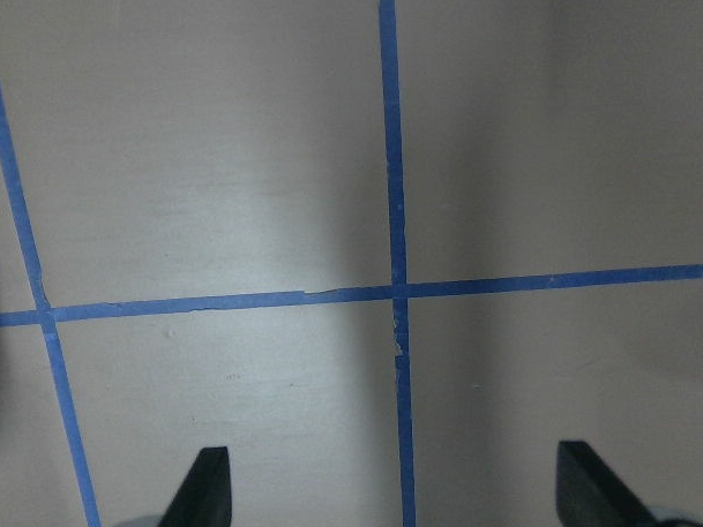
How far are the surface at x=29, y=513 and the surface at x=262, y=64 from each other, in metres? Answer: About 0.376 metres.
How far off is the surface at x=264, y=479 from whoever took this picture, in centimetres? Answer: About 39.8 centimetres.
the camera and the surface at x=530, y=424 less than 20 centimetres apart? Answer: No.
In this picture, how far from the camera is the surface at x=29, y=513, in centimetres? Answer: About 40.6 centimetres.
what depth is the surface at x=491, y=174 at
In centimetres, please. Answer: About 33.9 centimetres.
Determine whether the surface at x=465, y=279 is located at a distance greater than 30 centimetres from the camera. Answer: Yes.
